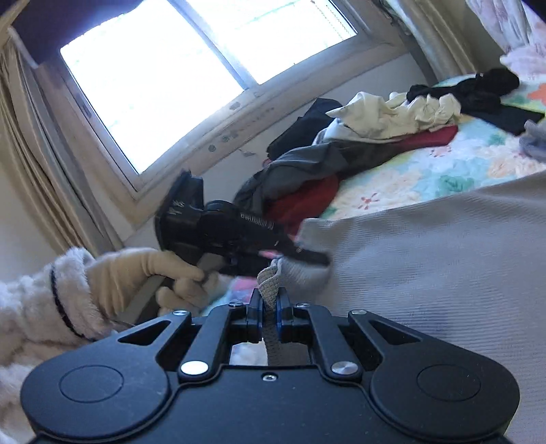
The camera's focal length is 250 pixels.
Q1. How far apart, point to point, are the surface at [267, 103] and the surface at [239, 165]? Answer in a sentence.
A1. It comes to 30.8 centimetres.

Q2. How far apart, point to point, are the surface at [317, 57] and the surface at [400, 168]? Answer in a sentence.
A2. It comes to 94.7 centimetres.

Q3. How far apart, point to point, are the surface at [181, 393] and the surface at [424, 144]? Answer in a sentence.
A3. It comes to 49.9 centimetres.

